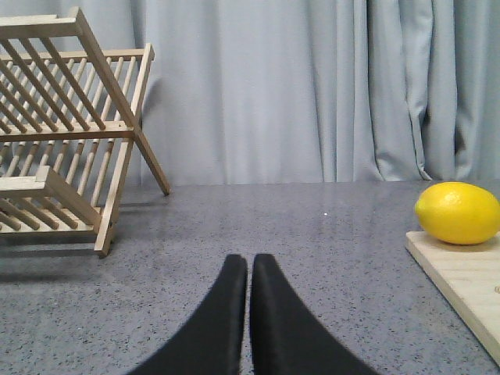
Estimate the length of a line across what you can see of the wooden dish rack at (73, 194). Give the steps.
Physical size ≈ 23.8 cm
Opposite edges: (84, 17), (84, 233)
Apparent size = 233 - 17 = 216 px
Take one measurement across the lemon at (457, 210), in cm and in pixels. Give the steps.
Physical size ≈ 6.2 cm
Opposite edges: (457, 182), (457, 244)
Apparent size = 244 - 182 = 62 px
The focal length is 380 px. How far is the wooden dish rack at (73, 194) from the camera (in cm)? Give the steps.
Depth = focal length × physical size / apparent size = 380 × 23.8 / 216 = 41.9 cm
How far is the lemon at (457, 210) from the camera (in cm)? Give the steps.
Depth = focal length × physical size / apparent size = 380 × 6.2 / 62 = 38.0 cm
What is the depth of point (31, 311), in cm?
35.1
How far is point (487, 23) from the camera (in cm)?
68.3
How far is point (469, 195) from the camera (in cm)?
38.5
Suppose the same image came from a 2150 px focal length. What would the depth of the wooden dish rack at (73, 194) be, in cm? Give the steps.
Depth = focal length × physical size / apparent size = 2150 × 23.8 / 216 = 236.9 cm
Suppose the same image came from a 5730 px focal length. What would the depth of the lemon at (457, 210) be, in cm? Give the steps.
Depth = focal length × physical size / apparent size = 5730 × 6.2 / 62 = 573.0 cm
